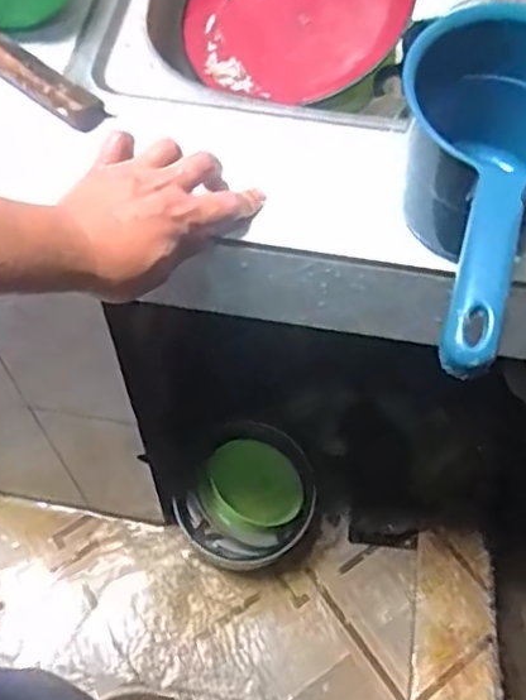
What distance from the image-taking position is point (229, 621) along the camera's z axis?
4.187ft

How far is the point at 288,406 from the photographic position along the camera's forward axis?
1371 millimetres

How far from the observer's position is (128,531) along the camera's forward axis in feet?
4.392

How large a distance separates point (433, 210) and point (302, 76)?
253 mm

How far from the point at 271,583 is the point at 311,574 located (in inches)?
2.91

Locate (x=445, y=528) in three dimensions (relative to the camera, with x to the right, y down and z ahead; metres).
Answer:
(0.327, 0.320, 1.343)

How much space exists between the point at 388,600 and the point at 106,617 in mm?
490

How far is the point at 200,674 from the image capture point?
4.072ft

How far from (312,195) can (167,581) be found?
0.886 meters

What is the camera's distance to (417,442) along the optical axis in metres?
1.347

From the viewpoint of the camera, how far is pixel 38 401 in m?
0.890

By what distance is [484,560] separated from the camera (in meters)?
1.327

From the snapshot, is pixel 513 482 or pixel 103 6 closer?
pixel 103 6

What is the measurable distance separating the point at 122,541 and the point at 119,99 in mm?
929

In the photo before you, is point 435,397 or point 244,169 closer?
point 244,169

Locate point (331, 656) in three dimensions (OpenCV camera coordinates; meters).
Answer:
(0.116, 0.516, 1.262)

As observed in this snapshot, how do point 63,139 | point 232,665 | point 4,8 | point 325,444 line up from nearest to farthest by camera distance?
point 4,8, point 63,139, point 232,665, point 325,444

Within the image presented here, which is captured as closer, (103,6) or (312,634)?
(103,6)

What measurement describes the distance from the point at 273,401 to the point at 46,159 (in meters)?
0.722

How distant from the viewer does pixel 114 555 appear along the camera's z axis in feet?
4.342

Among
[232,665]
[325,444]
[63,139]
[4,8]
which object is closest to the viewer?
[4,8]

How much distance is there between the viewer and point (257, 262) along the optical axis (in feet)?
1.835

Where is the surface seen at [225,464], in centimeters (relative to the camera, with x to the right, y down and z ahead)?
(-6.5, 19.8, 128.6)
